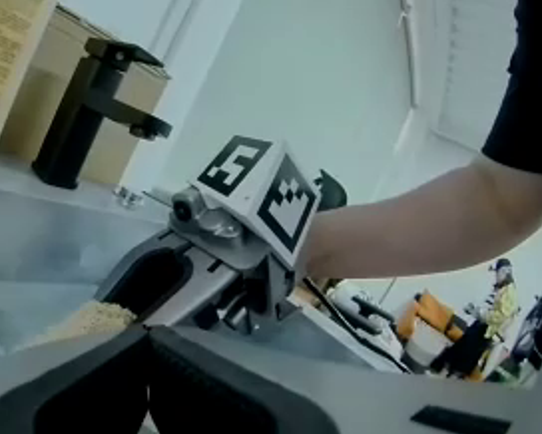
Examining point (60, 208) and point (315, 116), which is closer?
point (60, 208)

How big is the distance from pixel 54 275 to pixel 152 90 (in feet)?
1.035

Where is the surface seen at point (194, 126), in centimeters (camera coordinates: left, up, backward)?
(21.6, 27.0, -85.3)

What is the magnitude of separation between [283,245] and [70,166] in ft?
0.778

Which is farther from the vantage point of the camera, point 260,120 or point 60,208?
point 260,120

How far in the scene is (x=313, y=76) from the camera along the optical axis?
130.0 cm

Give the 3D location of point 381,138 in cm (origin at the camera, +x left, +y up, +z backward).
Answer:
(-102.0, 67.6, -281.8)

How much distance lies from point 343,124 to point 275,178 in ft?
5.824

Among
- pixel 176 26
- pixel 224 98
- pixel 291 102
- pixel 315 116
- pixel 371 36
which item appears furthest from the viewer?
pixel 371 36

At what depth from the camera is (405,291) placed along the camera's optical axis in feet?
11.014

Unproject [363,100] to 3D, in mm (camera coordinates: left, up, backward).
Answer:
(-633, 728, -1981)

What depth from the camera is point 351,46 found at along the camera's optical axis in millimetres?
1506

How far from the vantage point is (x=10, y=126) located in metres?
0.262

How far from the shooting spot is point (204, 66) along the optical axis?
1.639 ft

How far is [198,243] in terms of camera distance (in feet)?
0.755

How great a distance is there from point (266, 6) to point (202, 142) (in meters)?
0.488

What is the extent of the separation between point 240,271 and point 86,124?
222 mm

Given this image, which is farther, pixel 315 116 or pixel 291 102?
pixel 315 116

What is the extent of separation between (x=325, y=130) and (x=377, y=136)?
1.194 metres

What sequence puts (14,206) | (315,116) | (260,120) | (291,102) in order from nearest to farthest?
1. (14,206)
2. (260,120)
3. (291,102)
4. (315,116)

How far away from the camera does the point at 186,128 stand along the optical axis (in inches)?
32.59

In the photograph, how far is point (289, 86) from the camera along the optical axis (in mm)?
1178

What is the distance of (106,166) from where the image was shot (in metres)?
0.412
